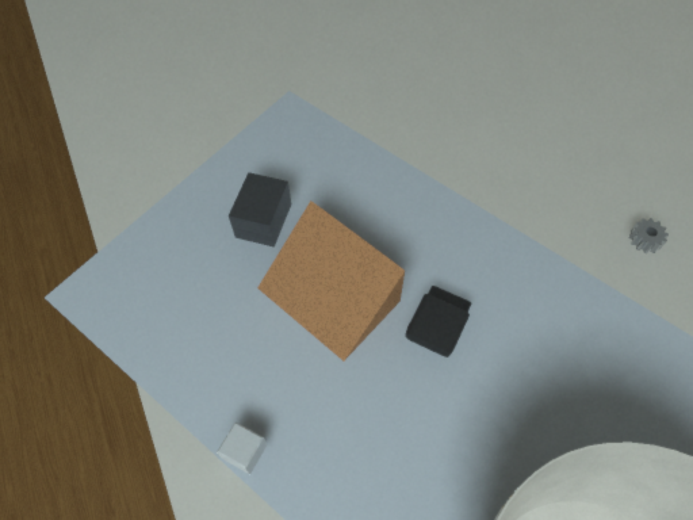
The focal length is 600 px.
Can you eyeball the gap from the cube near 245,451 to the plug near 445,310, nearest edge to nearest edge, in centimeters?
13.0
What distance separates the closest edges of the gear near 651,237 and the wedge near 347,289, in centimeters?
20.5
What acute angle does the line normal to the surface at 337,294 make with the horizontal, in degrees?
53
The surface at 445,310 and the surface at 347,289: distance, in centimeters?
7.9
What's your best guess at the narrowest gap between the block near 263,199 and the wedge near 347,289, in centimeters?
1.7
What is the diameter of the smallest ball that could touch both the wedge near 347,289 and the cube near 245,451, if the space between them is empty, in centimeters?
8.2
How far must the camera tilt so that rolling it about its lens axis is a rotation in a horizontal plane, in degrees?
30
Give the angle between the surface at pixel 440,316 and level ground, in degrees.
0
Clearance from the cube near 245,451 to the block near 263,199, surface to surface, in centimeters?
15.4
